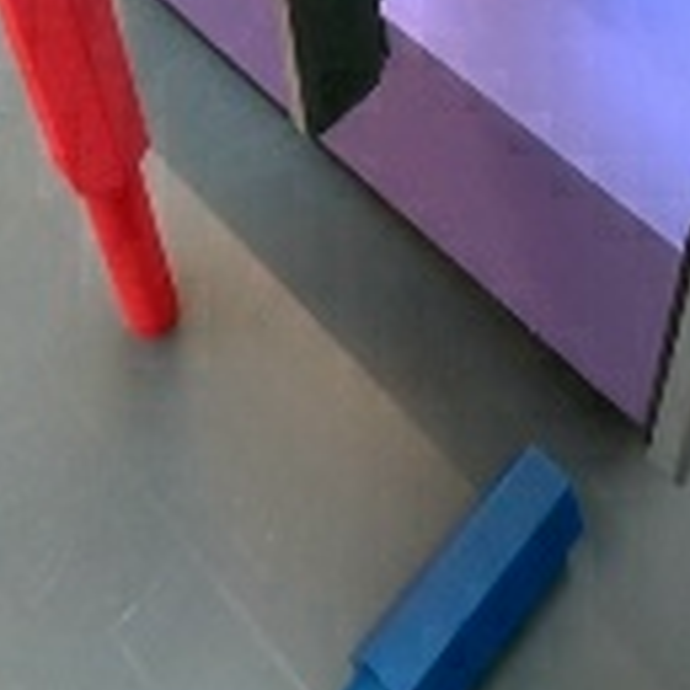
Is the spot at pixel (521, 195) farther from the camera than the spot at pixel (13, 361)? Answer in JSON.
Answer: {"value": false}
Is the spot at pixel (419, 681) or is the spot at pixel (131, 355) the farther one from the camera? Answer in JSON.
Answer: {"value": "spot at pixel (131, 355)"}
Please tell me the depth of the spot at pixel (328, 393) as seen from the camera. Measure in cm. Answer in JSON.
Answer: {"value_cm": 22.7}
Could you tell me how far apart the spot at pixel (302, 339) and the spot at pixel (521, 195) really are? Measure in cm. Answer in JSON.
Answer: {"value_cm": 7.0}
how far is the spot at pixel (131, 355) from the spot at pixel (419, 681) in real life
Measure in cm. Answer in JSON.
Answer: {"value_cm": 11.4}
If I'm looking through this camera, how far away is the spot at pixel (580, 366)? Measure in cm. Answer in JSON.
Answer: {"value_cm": 21.3}
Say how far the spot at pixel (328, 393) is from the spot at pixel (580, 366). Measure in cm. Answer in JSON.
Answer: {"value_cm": 6.7}
